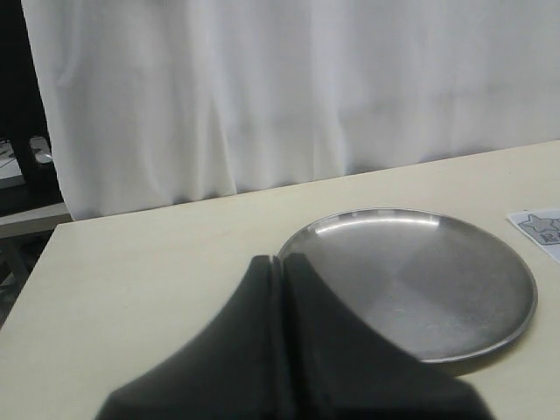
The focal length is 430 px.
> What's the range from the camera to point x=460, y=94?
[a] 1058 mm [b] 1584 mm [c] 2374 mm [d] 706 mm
d
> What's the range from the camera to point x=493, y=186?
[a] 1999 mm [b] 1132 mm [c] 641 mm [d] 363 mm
c
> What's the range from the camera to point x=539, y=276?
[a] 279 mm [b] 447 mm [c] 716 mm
b
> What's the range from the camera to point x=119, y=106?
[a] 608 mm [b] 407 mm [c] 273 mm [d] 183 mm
a
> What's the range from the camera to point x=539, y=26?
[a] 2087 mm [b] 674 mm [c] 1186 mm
b
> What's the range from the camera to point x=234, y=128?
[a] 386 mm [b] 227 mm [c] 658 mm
c
